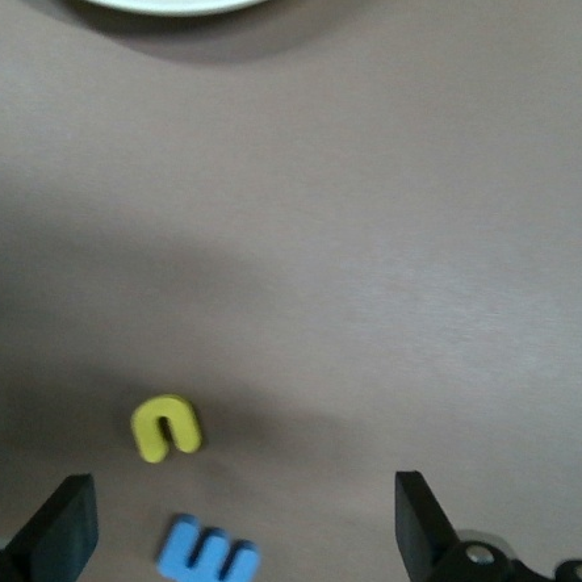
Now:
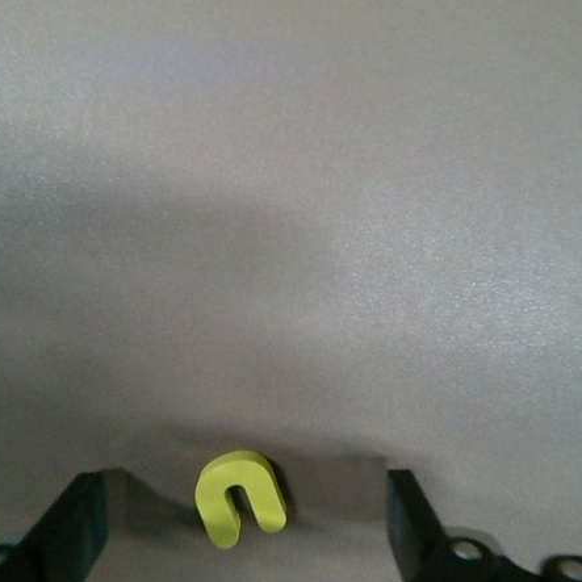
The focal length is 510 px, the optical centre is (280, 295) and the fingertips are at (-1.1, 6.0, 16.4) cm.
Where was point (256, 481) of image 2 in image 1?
[178, 414]
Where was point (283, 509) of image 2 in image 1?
[196, 434]
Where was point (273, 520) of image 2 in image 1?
[191, 444]
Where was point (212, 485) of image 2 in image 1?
[144, 415]
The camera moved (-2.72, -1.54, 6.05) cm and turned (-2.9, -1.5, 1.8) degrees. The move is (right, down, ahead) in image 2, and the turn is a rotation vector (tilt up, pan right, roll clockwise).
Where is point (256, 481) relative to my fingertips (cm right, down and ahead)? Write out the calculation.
Same point in image 1: (178, 414)
Lens distortion: small
With the camera's turn undone = (178, 414) rotated by (2.9, 1.5, -1.8) degrees = (196, 389)
Shift in y = 389 - 481 = -92 px
Pixels from centre = 389 - 295 = 94 px
Depth = (focal length · move down - pixels from centre · move ahead) / shift = (510 · (-1.54) - 94 · 6.05) / (-92) = (-785.4 - 568.7) / (-92) = -1354.1 / (-92) = 14.7 cm
Right of the camera = (x - centre x) · depth / focal length = (256 - 280) · 14.7 / 510 = -0.7 cm
Down from the camera = (y - centre y) · depth / focal length = (481 - 295) · 14.7 / 510 = 5.4 cm
From the fingertips = (right, down, depth) - fingertips = (-0.7, 5.4, 14.7) - (-1.1, 6.0, 16.4) = (0.4, -0.6, -1.7) cm
Between the fingers? yes
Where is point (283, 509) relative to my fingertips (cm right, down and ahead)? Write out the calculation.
Same point in image 1: (196, 434)
Lens distortion: small
With the camera's turn undone = (196, 434) rotated by (2.9, 1.5, -1.8) degrees = (215, 408)
Shift in y = 408 - 509 = -101 px
Pixels from centre = 408 - 295 = 113 px
Depth = (focal length · move down - pixels from centre · move ahead) / shift = (510 · (-1.54) - 113 · 6.05) / (-101) = (-785.4 - 683.65) / (-101) = -1469.05 / (-101) = 14.5 cm
Right of the camera = (x - centre x) · depth / focal length = (283 - 280) · 14.5 / 510 = 0.1 cm
Down from the camera = (y - centre y) · depth / focal length = (509 - 295) · 14.5 / 510 = 6.1 cm
From the fingertips = (right, down, depth) - fingertips = (0.1, 6.1, 14.5) - (-1.1, 6.0, 16.4) = (1.2, 0.1, -1.9) cm
Between the fingers? yes
